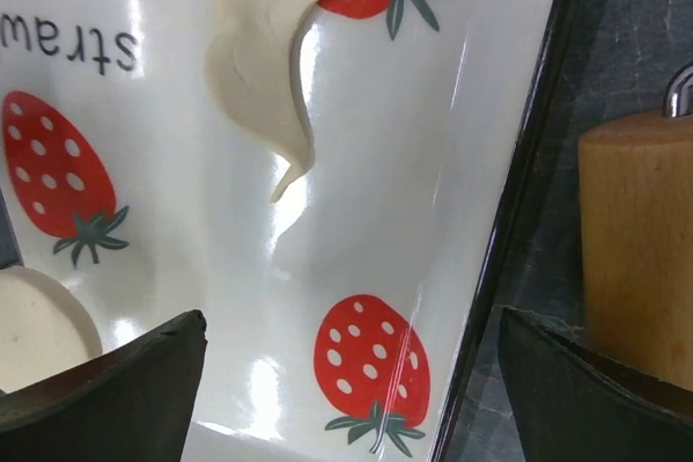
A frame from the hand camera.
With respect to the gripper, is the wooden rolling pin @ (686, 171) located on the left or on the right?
right
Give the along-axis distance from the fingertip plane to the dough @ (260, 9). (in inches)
2.2 inches
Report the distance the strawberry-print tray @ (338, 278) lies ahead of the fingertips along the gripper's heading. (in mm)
20 millimetres
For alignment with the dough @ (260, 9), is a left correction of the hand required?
yes
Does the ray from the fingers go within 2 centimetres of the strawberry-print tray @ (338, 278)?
yes
